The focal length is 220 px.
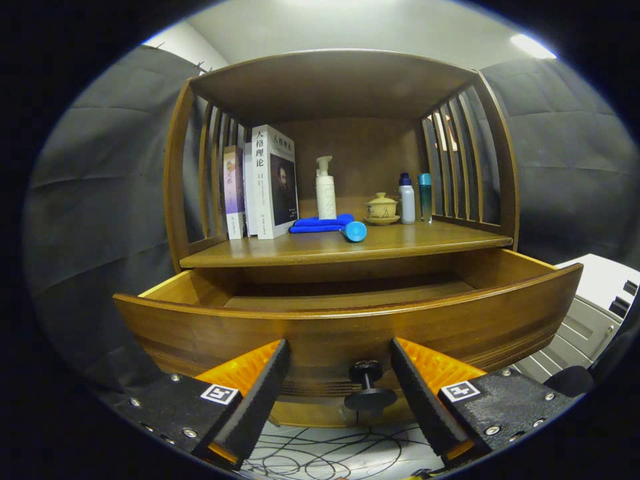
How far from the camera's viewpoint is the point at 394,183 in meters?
0.568

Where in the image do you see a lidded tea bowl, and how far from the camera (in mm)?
[381, 208], 461 mm

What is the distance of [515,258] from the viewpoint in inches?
8.45

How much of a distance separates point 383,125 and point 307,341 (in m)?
0.639

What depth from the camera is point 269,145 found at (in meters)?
0.385

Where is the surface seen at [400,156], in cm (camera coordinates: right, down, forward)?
(22.3, -27.6, 55.0)

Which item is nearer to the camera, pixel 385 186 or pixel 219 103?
pixel 219 103

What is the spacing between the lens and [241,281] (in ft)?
1.500

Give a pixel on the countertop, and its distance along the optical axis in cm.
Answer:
[331,249], 28.5 cm

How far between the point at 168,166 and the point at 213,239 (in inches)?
7.70

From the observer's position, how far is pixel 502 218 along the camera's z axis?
10.30 inches

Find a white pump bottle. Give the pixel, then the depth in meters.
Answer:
(324, 190), 0.481 meters

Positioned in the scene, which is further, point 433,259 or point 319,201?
point 319,201

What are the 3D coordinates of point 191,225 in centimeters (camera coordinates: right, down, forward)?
(-59.2, -8.4, 87.5)

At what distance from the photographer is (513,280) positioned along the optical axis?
0.216 m

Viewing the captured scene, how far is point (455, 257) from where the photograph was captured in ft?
1.337

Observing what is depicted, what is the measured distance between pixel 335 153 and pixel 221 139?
306 mm

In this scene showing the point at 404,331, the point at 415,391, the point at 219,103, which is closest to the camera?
the point at 415,391

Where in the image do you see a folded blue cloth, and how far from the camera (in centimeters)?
(321,224), 45.7 centimeters

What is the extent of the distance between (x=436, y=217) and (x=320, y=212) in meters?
0.305

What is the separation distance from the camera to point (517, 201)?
0.736 feet
